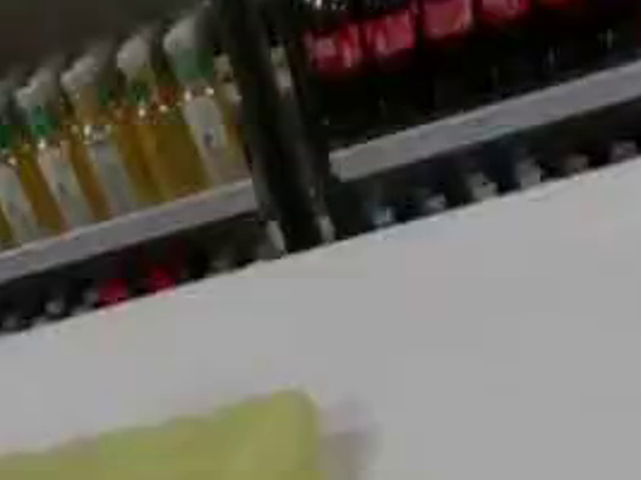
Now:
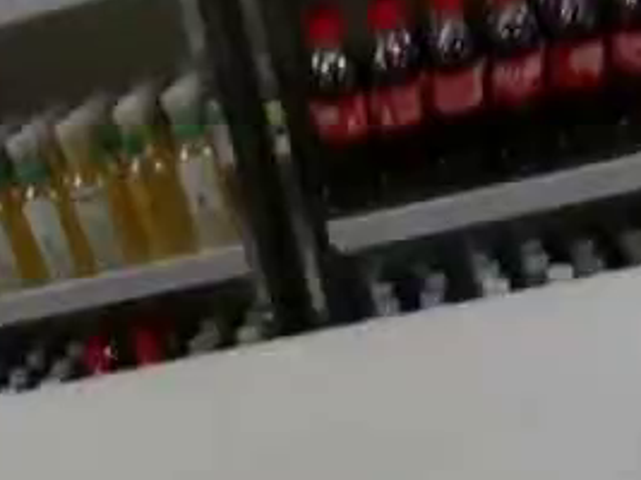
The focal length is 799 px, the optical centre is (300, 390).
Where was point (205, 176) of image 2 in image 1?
[210, 115]
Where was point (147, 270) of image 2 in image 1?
[159, 211]
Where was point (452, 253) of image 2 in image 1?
[449, 173]
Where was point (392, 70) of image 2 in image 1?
out of view
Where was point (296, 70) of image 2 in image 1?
[290, 5]
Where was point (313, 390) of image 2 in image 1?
[339, 290]
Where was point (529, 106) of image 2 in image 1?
[517, 25]
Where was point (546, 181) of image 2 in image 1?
[537, 97]
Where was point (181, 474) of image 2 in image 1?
[230, 366]
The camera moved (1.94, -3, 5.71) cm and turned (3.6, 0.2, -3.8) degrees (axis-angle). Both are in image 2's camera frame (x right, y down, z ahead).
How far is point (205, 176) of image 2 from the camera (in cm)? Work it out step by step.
In image 1: (210, 115)
Lens distortion: small
With the camera's turn undone = (210, 115) rotated by (-3.6, -0.2, 3.8) degrees = (225, 165)
Shift in x = 225 − 205 = 20 px
Pixels from centre = 225 − 300 = -75 px
Depth = (focal length × move right − pixels from centre × move ahead) / shift = (799 × 1.94 − (-75) × 5.71) / 20 = (1550.06 − (-428.25)) / 20 = 1978.31 / 20 = 98.9 cm
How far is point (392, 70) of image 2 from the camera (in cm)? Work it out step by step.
In image 1: out of view, so can't triangulate
Estimated depth ≈ 93.6 cm
